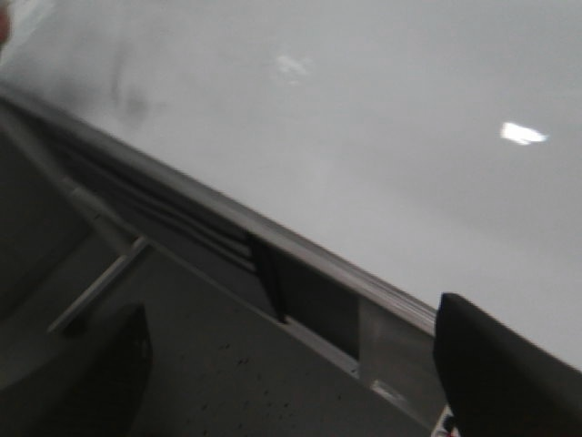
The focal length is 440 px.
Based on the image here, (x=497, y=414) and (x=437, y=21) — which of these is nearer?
(x=497, y=414)

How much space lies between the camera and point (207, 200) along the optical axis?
0.393 m

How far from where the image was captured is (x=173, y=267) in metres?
1.347

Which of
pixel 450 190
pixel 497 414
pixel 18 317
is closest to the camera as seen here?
pixel 497 414

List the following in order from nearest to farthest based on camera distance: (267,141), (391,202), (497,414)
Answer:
(497,414) < (391,202) < (267,141)

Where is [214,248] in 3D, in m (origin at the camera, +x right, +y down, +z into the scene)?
(-0.112, 0.056, 0.620)

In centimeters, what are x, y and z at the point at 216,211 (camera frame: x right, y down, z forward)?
(-6.8, 0.2, 38.8)

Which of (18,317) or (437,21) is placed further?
(18,317)

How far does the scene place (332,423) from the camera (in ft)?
3.452

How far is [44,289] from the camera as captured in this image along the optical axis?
1374 mm

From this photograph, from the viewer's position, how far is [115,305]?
130.2 cm

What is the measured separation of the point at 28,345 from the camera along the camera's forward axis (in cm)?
128.2

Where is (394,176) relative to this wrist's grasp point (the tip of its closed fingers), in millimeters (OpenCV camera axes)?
(67, -54, 186)

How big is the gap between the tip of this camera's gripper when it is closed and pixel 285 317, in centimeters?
60.8

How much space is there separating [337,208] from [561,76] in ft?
0.524

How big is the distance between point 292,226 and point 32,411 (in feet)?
0.957

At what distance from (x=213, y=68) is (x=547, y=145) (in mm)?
250

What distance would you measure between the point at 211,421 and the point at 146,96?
92.5cm

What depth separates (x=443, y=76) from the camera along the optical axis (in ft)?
0.899

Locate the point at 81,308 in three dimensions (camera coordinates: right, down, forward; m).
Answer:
(-0.595, 0.276, 1.251)

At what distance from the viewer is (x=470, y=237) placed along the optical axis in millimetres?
285

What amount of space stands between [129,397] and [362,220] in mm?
241

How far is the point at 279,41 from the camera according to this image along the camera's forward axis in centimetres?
32.9

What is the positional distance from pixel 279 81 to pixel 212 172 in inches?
4.06

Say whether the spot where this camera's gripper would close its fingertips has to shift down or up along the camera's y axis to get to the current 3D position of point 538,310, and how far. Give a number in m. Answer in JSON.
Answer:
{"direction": "down", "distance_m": 0.030}

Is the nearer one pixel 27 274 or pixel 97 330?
pixel 97 330

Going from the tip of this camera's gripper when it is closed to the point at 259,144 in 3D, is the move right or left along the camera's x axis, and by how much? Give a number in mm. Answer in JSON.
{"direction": "left", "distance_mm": 29}
